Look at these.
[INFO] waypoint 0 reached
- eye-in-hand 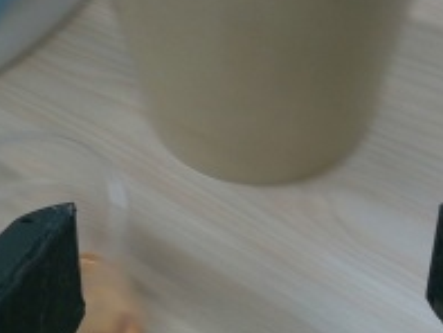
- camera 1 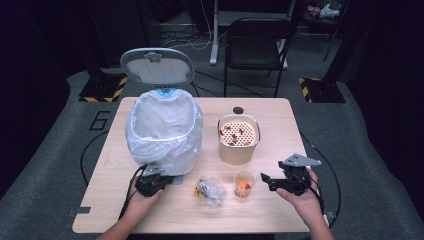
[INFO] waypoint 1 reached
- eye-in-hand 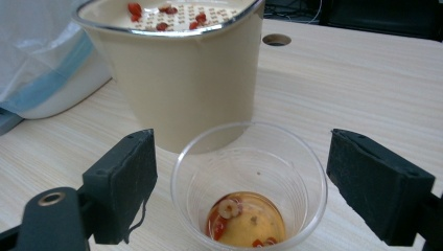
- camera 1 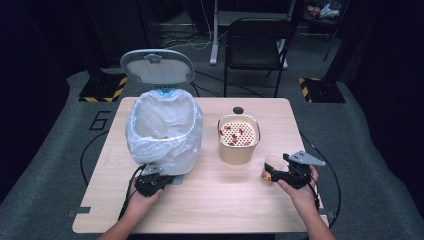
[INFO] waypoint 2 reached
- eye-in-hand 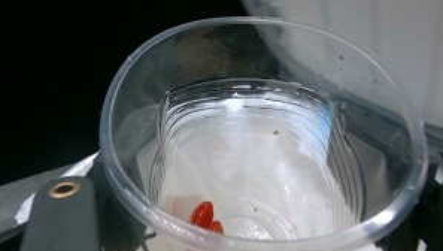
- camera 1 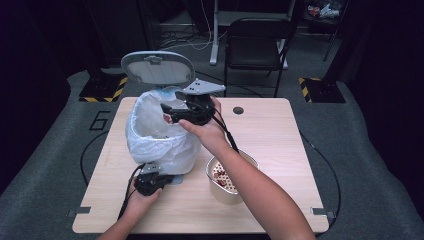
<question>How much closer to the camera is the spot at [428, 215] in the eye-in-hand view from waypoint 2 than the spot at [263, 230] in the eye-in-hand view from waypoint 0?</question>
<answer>16.9 centimetres</answer>
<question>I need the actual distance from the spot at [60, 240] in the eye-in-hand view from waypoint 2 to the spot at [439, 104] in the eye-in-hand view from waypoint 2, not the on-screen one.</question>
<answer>18.6 centimetres</answer>
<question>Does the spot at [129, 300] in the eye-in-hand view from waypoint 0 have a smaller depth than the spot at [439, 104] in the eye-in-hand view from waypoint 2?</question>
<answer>Nope</answer>
